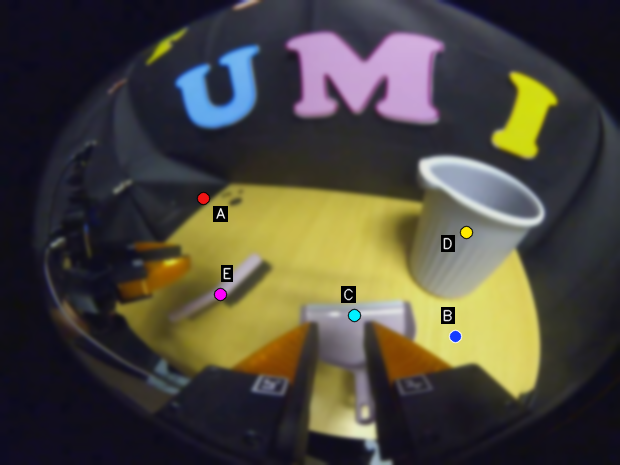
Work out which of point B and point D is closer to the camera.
point D
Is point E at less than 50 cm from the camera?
yep
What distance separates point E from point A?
56.0 cm
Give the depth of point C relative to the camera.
32.7 cm
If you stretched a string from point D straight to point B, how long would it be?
23.2 cm
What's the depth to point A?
76.2 cm
